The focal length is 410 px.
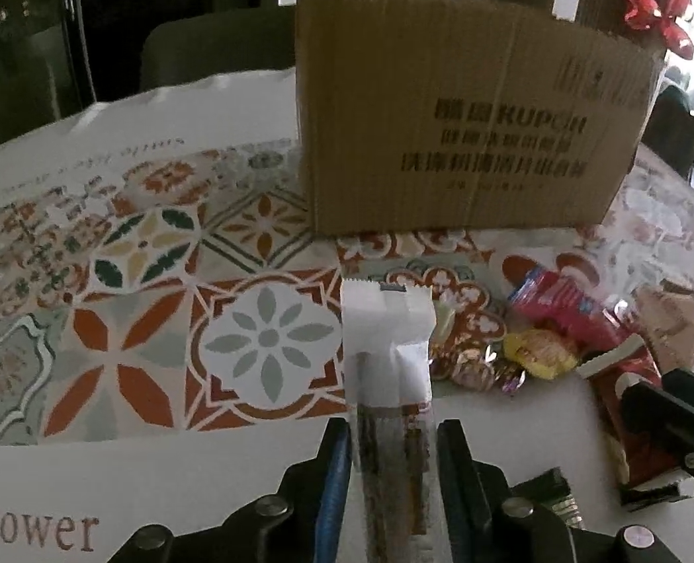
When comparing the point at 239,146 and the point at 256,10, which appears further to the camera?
the point at 256,10

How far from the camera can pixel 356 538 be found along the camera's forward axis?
0.439ft

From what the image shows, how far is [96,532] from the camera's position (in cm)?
12.8

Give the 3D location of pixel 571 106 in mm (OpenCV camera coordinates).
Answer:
(131, -111, 203)

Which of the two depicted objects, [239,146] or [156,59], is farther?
[156,59]

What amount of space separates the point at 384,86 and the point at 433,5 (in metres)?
0.050

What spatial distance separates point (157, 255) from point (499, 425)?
23.3 centimetres

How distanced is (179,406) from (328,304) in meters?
0.096

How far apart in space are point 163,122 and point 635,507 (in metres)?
0.563

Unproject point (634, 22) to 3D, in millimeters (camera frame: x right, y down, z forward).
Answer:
(1687, -1716, 1675)

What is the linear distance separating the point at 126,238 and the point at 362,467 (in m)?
0.251

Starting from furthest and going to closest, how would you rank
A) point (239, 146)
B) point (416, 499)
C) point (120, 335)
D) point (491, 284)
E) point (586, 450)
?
point (239, 146) > point (491, 284) > point (120, 335) > point (586, 450) > point (416, 499)

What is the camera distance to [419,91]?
193 millimetres

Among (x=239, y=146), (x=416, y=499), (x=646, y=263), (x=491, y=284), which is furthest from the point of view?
(x=239, y=146)

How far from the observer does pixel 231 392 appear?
0.182 m

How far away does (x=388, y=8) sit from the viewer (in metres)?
0.160

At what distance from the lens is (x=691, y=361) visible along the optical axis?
0.157 metres

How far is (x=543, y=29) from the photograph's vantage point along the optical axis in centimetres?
16.7

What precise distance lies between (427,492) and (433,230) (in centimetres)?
19.4

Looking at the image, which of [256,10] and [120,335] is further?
[256,10]

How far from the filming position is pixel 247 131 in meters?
0.398

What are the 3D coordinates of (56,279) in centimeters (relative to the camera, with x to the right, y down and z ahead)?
(-21.4, -0.8, 24.3)

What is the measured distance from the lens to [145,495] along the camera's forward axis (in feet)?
0.470
